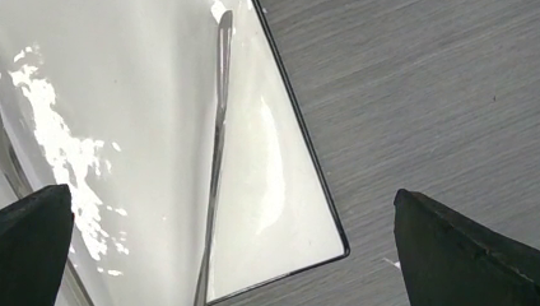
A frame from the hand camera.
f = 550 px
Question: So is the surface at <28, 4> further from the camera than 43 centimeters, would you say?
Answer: no

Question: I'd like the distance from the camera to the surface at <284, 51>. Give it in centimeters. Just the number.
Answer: 32.9

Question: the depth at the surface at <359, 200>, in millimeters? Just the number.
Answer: 357

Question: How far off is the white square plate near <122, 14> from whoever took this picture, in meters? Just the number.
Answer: 0.296

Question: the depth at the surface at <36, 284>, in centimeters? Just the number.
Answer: 12.2

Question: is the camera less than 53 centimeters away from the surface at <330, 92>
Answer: yes

